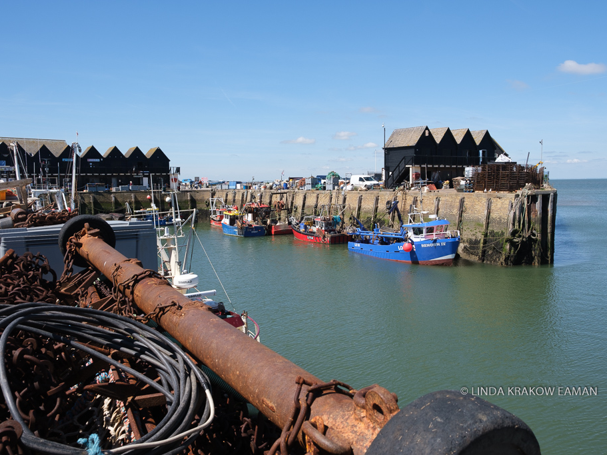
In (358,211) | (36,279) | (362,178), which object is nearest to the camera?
(36,279)

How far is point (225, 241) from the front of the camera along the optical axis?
44529mm

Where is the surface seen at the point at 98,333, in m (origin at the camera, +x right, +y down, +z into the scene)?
(-1.84, 0.95, 4.02)

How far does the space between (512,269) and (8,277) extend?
1070 inches

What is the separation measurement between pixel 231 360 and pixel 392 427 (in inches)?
70.1

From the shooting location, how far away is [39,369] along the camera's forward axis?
3724mm

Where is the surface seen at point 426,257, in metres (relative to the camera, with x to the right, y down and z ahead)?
(8.20, 2.00, 29.36)

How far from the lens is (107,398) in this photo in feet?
13.7

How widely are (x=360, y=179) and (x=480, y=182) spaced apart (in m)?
20.0

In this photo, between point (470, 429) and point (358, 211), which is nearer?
point (470, 429)

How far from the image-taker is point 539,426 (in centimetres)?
1053

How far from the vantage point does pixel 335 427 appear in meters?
2.33

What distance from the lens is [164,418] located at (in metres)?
3.05

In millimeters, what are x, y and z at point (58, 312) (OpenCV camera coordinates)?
(-2320, 801, 4241)

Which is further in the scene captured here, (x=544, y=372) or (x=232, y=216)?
(x=232, y=216)

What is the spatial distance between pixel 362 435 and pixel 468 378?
1198 centimetres

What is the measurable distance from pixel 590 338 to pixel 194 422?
16542mm

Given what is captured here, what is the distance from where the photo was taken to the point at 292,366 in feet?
10.1

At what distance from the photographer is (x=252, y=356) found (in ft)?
10.8

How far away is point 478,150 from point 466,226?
1113 inches

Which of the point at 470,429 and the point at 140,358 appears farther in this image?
the point at 140,358

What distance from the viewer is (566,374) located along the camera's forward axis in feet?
42.6

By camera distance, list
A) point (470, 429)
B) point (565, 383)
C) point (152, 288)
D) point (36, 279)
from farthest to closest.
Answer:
point (565, 383), point (36, 279), point (152, 288), point (470, 429)
